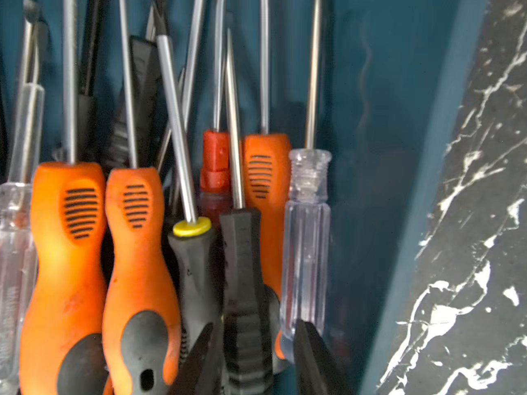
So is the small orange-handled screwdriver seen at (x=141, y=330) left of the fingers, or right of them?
left
